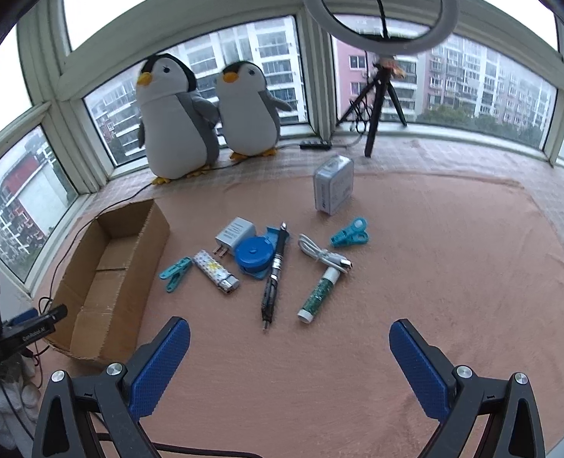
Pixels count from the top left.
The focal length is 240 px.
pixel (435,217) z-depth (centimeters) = 31.2
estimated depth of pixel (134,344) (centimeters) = 23.4
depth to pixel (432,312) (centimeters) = 21.5
